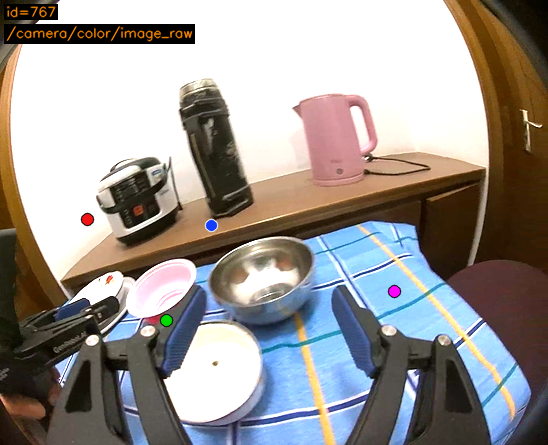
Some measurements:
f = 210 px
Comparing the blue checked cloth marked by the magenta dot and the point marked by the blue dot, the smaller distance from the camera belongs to the blue checked cloth marked by the magenta dot.
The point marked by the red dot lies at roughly 0.603m from the camera.
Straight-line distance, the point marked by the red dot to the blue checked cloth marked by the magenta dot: 0.960m.
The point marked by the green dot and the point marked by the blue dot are 0.388m apart.
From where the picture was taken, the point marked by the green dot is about 0.074m away.
